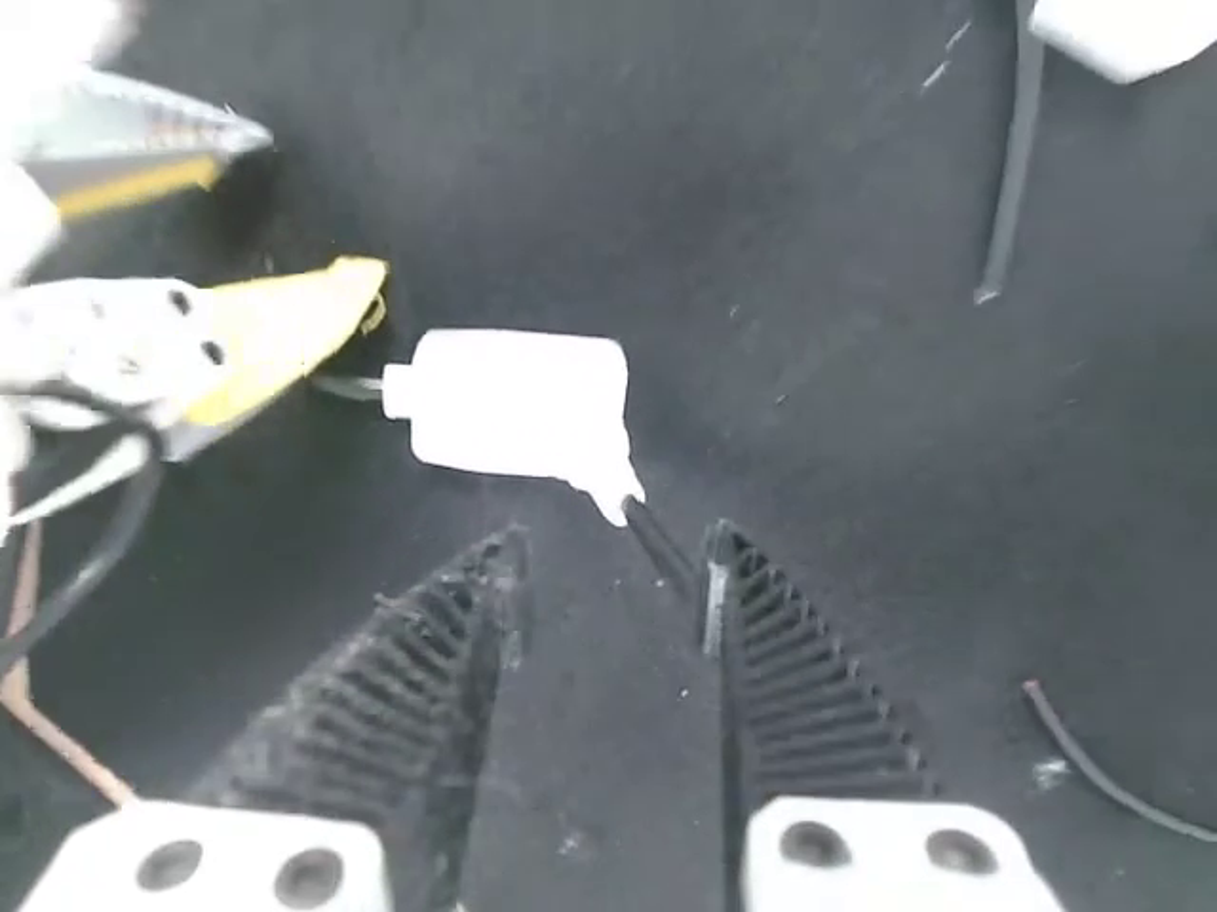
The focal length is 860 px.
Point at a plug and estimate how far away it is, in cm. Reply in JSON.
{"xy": [510, 399], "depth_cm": 19.9}
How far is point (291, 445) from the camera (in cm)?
22.4
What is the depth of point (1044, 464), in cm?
22.9
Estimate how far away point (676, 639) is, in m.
0.241
